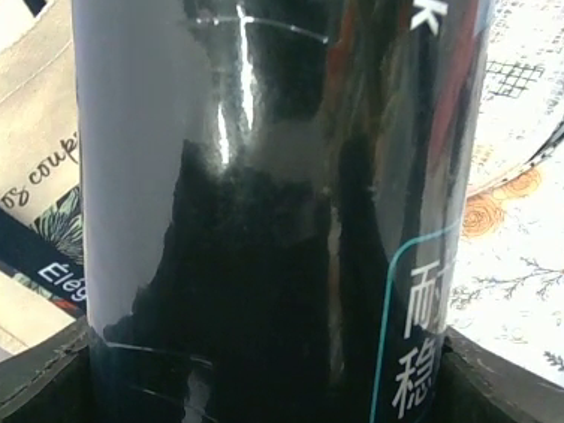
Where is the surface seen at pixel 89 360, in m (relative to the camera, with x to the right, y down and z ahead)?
(-0.034, 0.027, 0.102)

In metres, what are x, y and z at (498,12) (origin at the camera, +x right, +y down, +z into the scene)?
(0.188, -0.172, 0.512)

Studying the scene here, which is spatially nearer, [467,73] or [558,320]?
[467,73]

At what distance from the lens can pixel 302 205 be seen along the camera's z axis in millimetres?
72

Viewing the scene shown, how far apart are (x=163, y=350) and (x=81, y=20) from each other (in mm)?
46

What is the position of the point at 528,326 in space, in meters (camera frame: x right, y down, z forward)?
(0.152, 0.071, 0.357)

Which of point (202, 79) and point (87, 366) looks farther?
point (87, 366)

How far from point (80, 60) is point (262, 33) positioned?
1.16 inches

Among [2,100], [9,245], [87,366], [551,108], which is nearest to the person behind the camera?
[87,366]

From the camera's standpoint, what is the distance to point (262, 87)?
0.225 ft

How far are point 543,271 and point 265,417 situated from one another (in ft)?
1.109

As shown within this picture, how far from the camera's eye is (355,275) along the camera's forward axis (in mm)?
77

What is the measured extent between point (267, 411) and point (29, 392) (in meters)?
0.035

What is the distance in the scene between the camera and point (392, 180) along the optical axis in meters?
0.075

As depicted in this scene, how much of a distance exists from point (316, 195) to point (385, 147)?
0.011m

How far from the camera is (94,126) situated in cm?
8.0

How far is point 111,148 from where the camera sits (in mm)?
78

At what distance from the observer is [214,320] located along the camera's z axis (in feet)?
0.250

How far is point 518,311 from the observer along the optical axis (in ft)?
1.199

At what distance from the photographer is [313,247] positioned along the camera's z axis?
0.243ft

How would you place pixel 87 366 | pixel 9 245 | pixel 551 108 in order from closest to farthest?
pixel 87 366 → pixel 9 245 → pixel 551 108

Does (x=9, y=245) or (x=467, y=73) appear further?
(x=9, y=245)

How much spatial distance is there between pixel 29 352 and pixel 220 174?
55mm
